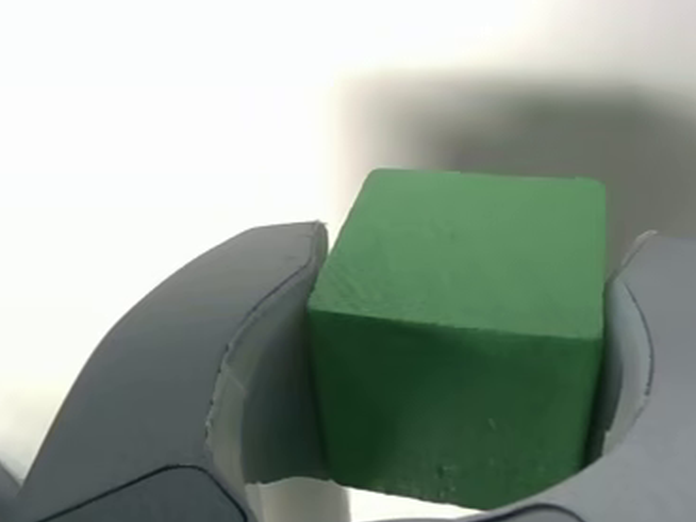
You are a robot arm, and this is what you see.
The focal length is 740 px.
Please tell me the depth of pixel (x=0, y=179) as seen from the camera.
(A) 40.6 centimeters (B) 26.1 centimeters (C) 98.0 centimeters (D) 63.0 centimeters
B
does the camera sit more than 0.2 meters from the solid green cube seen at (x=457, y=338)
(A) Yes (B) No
B
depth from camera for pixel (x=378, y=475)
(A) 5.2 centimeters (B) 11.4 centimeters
B
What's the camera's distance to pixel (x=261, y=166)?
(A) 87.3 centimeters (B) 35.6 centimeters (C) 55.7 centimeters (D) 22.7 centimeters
D
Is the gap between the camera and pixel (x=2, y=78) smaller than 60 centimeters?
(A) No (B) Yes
B
